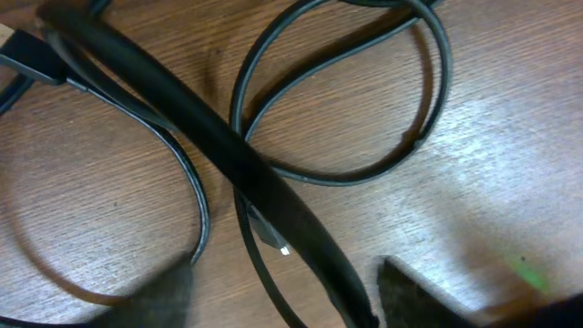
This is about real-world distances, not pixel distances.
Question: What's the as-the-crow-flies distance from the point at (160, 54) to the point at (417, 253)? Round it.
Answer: 20 centimetres

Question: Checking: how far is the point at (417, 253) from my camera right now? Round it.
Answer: 21 centimetres

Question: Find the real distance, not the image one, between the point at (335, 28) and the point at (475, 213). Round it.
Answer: 16 centimetres

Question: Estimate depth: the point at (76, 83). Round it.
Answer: 13 centimetres

